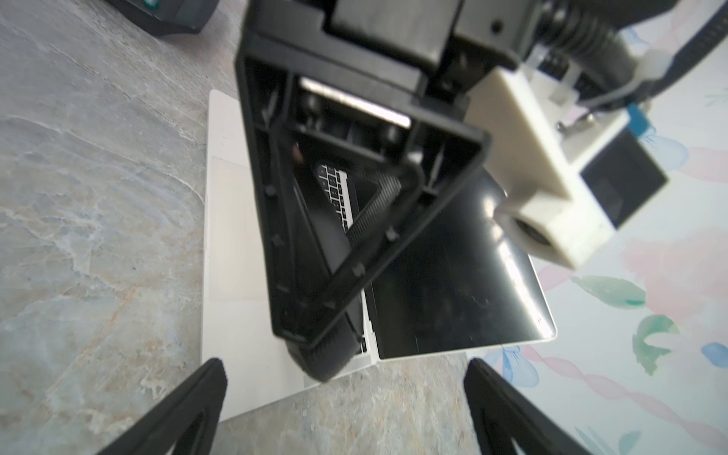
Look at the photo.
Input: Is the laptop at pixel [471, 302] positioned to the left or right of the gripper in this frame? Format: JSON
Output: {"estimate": "right"}
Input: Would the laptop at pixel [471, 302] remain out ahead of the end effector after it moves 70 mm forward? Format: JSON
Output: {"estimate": true}
